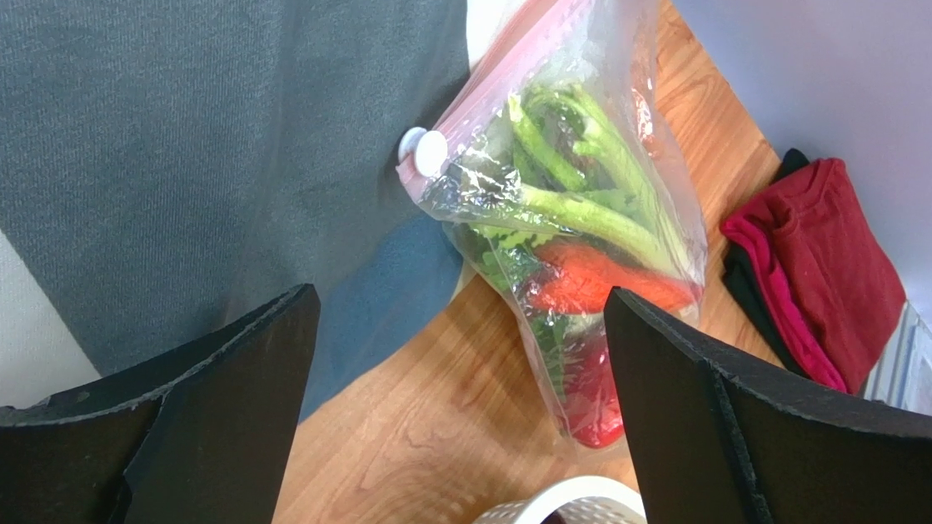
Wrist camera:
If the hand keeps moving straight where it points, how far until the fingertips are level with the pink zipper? 11.4 centimetres.
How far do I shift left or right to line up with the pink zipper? 2.5 centimetres right.
